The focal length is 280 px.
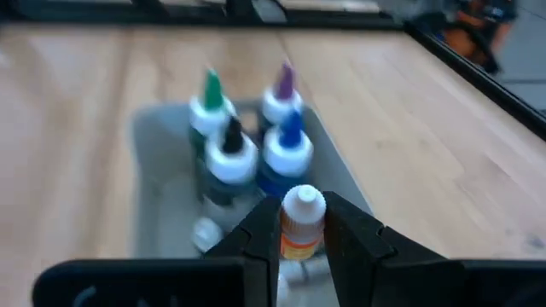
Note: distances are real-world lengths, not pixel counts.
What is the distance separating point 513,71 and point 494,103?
2.780m

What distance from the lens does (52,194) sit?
0.229 metres

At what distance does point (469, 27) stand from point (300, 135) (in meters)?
2.771

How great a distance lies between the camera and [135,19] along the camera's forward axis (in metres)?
0.442

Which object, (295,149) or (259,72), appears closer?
(295,149)

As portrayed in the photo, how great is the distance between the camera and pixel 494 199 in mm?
288

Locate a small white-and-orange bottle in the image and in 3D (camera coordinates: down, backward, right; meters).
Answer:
(301, 223), at (0.022, -0.090, 0.009)

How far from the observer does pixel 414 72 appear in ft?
1.538

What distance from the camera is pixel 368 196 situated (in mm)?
269

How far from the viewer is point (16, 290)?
7.04 inches

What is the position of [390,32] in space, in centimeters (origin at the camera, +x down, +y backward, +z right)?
(-25.8, -57.6, 24.4)

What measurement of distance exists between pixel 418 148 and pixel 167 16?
0.432 m

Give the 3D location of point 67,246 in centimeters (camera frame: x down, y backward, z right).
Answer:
(6.7, -20.2, -15.3)

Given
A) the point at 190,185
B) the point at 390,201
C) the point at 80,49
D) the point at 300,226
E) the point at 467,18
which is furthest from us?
the point at 467,18

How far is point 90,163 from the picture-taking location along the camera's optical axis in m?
0.255

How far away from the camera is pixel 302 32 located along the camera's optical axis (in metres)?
0.520

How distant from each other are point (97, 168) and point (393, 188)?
0.942ft

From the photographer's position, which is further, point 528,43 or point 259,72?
point 528,43
